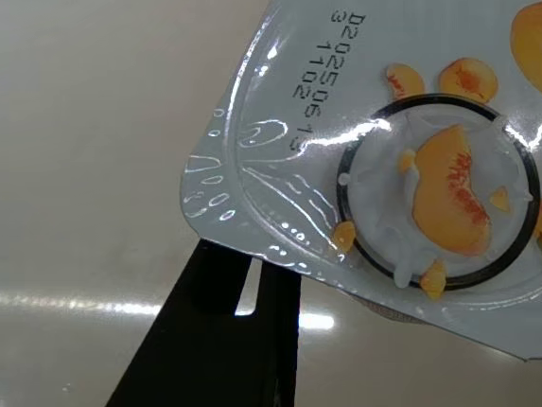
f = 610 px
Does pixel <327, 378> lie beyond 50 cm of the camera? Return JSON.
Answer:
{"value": false}
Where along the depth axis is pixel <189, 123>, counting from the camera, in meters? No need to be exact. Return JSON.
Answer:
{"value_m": 0.38}
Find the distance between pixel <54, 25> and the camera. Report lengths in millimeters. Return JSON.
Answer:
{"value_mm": 425}
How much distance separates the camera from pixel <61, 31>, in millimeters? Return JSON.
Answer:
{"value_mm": 421}
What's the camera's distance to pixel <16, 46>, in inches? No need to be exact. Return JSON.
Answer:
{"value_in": 17}
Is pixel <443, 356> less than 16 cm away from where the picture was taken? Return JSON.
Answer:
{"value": false}
